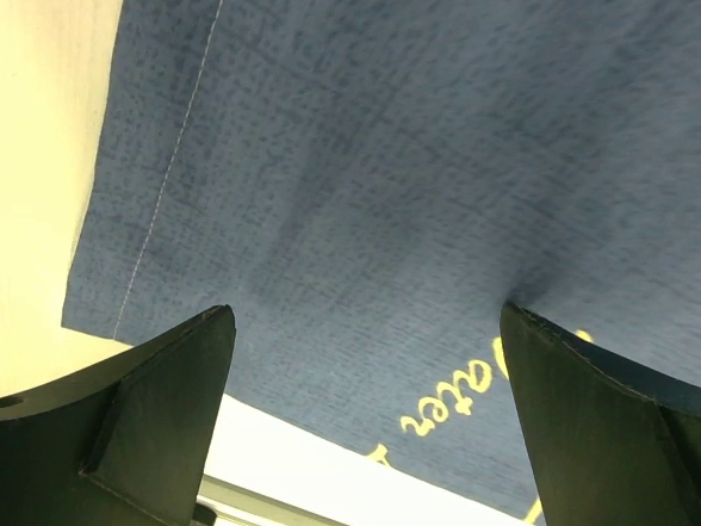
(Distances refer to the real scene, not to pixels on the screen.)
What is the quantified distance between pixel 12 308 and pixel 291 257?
0.128m

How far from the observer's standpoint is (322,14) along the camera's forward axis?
0.102 meters

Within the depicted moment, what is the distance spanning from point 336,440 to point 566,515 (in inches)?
5.01

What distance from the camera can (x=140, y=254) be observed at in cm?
15.8

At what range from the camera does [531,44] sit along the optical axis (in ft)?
0.323

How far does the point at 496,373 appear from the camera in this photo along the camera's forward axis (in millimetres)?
166

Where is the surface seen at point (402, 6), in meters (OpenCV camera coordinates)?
(0.011, -0.055, 0.098)

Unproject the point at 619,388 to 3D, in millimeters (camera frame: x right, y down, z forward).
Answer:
(47, 22, 80)

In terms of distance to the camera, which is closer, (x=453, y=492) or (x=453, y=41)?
(x=453, y=41)

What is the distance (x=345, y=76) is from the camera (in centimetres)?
10.9

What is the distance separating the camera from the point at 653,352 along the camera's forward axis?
0.146 meters

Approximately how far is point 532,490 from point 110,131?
0.224 metres

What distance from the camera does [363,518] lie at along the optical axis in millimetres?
263

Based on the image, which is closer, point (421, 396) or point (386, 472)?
point (421, 396)

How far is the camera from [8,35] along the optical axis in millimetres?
117

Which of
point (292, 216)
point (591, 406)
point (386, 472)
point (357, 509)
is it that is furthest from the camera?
point (357, 509)

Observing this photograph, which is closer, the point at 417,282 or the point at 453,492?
the point at 417,282

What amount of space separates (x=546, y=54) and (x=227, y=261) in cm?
10.9

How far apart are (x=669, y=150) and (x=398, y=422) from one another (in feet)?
0.461

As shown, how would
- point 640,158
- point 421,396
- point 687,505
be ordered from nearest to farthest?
point 687,505 < point 640,158 < point 421,396

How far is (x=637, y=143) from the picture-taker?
10.7 cm

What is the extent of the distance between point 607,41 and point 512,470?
17.8 cm

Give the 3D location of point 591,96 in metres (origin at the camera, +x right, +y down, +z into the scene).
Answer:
(0.055, -0.038, 0.103)
